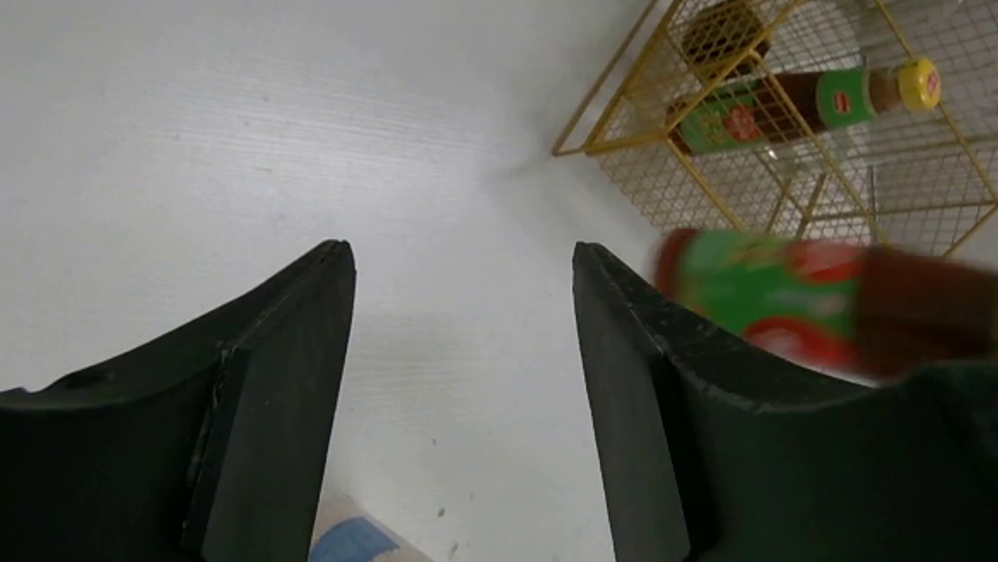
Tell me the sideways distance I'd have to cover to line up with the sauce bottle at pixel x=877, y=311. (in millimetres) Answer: Right: 135 mm
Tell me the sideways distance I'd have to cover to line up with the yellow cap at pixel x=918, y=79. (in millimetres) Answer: Right: 271 mm
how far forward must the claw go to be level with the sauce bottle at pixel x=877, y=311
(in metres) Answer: Roughly 0.023 m
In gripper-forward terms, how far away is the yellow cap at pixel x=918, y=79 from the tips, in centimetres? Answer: Roughly 22.3 cm
